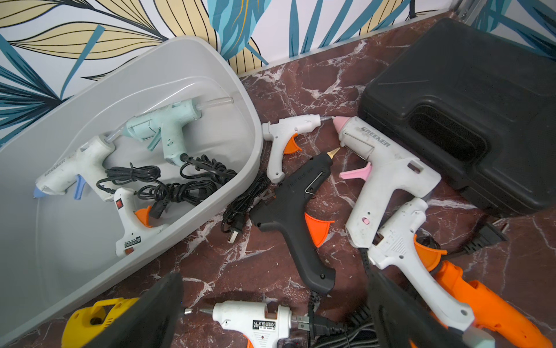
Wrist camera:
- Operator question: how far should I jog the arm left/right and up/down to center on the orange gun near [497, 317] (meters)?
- Right: 0.239 m, then down: 0.136 m
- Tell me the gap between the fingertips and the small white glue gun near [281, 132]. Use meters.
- 0.264 m
